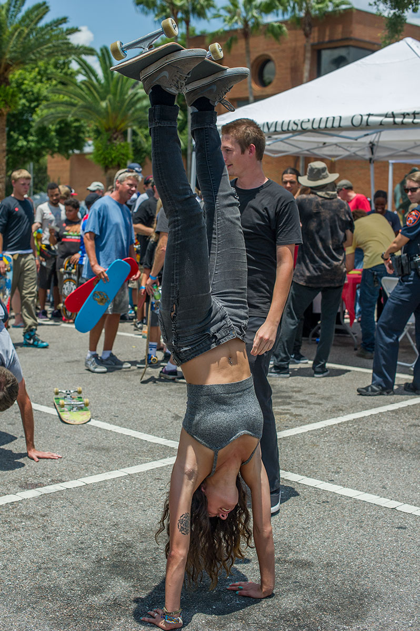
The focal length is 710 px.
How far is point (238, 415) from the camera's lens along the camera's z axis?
279 centimetres

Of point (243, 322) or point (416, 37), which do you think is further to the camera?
point (416, 37)

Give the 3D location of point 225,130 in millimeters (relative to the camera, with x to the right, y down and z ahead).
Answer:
(77, -944, 3615)

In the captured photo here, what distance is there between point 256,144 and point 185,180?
103cm

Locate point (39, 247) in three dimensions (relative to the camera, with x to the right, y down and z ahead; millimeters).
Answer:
(-2866, -1135, 11883)

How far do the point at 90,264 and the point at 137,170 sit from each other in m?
5.04

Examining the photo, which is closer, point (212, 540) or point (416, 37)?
point (212, 540)

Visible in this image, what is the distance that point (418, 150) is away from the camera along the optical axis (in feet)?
42.9

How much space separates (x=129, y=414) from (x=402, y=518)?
2.76 meters

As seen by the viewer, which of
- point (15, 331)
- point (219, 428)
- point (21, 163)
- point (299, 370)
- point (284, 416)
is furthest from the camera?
point (21, 163)

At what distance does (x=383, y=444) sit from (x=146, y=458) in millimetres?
1808

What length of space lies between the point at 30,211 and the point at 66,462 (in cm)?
533

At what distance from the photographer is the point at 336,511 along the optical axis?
4023 millimetres

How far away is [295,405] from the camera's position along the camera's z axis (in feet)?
21.3

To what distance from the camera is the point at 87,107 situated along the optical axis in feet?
113

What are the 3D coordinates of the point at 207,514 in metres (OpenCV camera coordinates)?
(-0.01, 0.79, 2.81)

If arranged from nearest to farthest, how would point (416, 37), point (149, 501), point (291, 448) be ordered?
point (149, 501) → point (291, 448) → point (416, 37)

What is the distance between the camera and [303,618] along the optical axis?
2.90 metres

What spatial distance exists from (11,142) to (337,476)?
45.0 meters

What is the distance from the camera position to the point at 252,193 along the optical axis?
392cm

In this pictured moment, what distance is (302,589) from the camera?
3.14 meters

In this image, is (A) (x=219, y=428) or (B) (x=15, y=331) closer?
(A) (x=219, y=428)

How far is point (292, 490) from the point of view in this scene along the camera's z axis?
4.36 metres
